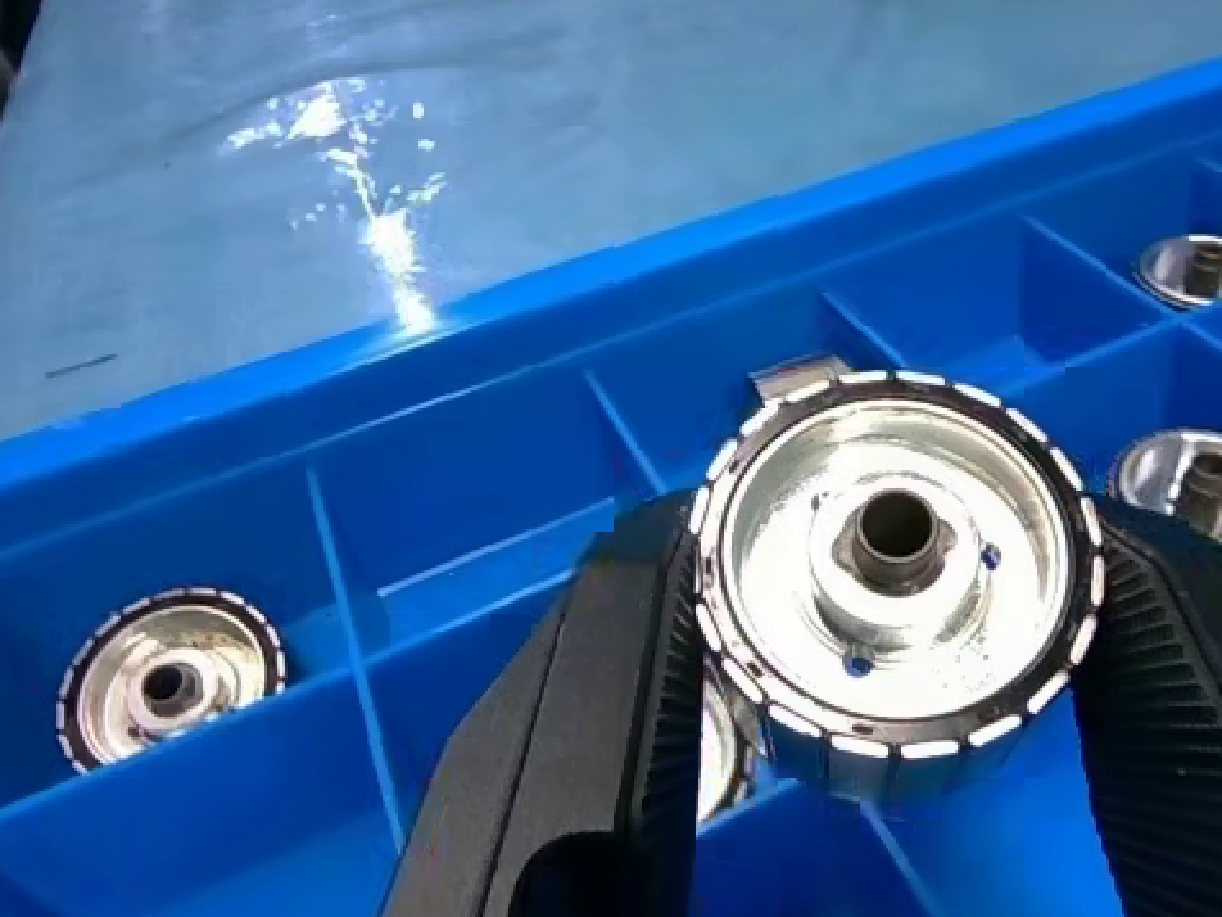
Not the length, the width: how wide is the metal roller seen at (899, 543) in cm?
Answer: Around 3.3 cm.
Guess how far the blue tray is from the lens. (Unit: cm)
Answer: Around 18.5 cm.
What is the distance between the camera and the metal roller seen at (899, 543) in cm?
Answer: Around 8.6 cm.
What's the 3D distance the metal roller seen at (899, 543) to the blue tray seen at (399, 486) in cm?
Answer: Around 12.6 cm.
